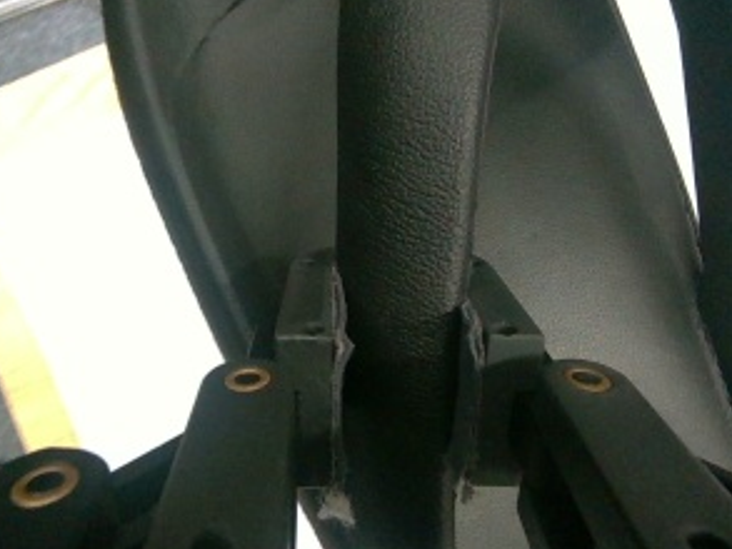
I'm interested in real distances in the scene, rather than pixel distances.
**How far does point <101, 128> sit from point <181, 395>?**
183 millimetres or so.

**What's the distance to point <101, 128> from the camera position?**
Roughly 347 millimetres.

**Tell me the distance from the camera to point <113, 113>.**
Somewhere near 351 millimetres.

